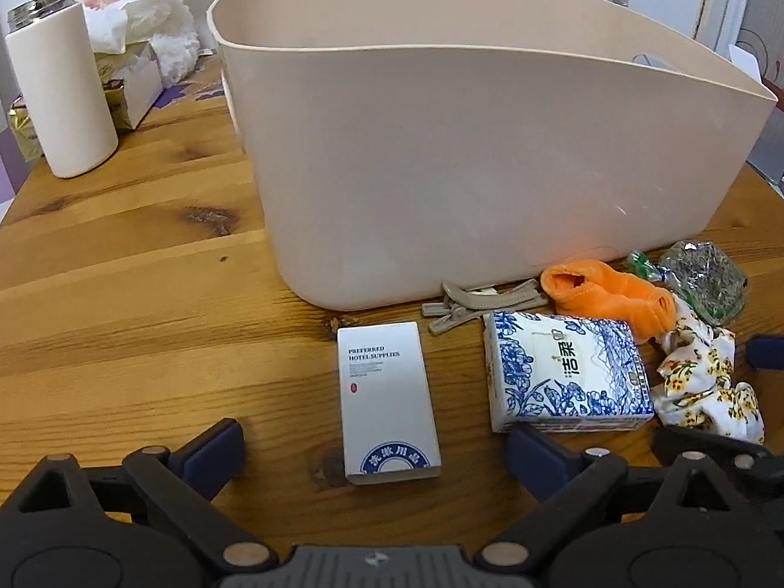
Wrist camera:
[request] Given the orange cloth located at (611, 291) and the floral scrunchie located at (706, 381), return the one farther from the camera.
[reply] the orange cloth
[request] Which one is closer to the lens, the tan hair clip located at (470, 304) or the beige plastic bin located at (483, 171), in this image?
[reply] the beige plastic bin
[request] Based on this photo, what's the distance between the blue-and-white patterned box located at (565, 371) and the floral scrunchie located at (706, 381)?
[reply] 6.8cm
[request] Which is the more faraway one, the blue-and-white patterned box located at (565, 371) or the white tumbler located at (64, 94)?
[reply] the white tumbler
